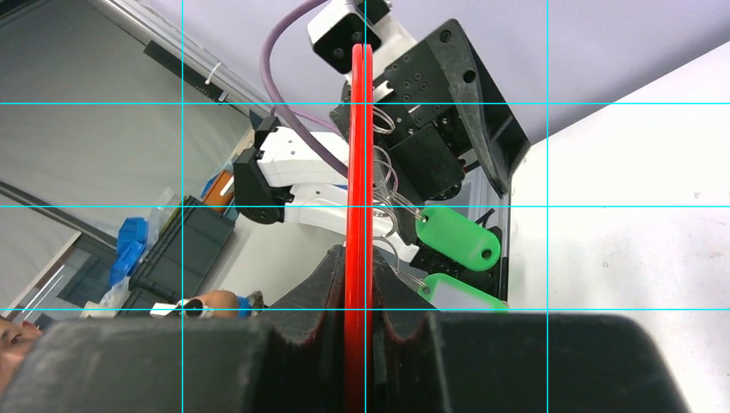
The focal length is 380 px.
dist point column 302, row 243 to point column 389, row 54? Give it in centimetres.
240 centimeters
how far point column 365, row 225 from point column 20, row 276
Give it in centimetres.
290 centimeters
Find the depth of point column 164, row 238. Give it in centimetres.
218 centimeters
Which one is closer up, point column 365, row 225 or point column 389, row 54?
point column 365, row 225
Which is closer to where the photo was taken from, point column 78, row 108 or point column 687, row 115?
point column 687, row 115
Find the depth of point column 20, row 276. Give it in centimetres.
216 centimeters
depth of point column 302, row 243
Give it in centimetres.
261 centimeters
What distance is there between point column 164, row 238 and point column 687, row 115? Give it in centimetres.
234 centimeters
